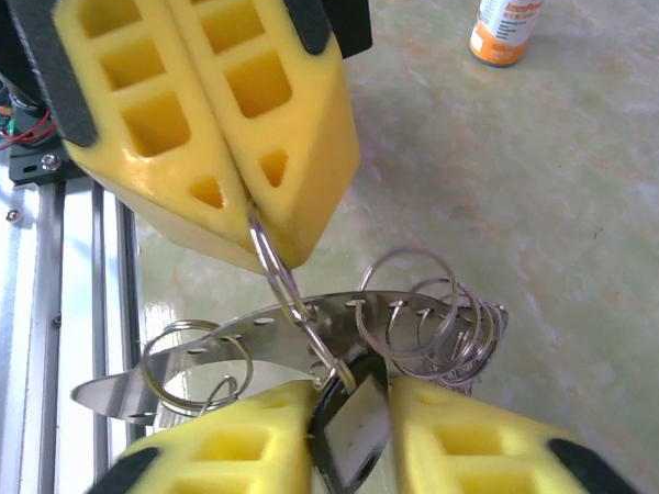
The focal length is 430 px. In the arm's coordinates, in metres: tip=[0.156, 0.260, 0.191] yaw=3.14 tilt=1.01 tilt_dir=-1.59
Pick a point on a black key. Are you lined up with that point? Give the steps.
Black key: pixel (353, 428)
Going straight down, the gripper lands at: (352, 398)
Gap right in the image: about 0.000 m
Gap up in the image: about -0.007 m
Image right, in the arm's axes = (cos(yaw), sin(yaw)) = (cos(3.14), sin(3.14)) = (-1.000, 0.002)
Image up, in the arm's axes = (-sin(yaw), cos(yaw)) = (-0.002, -1.000)
Move = gap right * image right + gap up * image up = 0.000 * (-1.000, 0.002) + (-0.007) * (-0.002, -1.000) = (0.000, 0.007) m
New position = tip + move = (0.156, 0.260) + (0.000, 0.007) = (0.156, 0.267) m
Distance to move = sqrt(0.000^2 + 0.007^2) = 0.007 m
Lined up (within 0.02 m)? 0.007 < 0.02, so yes
